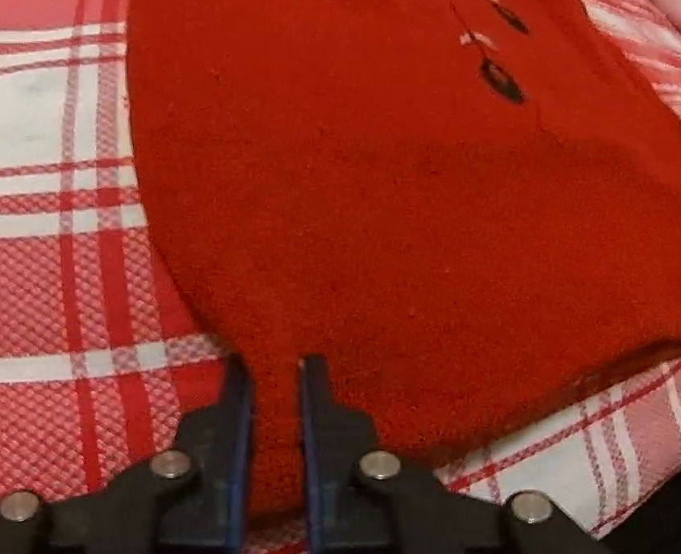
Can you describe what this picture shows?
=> A black two-fingered gripper with round metal fasteners is at the edge of a red fabric item with small dark leaf-like marks, which lies on a red and white checked cloth.
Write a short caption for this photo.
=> A black robot gripper reaches for the edge of a red cloth item spread over a checked fabric.
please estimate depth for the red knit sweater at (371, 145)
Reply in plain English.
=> Measured from the camera, the red knit sweater at (371, 145) is 15.9 centimetres away.
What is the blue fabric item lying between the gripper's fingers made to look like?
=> The fabric between the gripper's fingers is red, not blue.
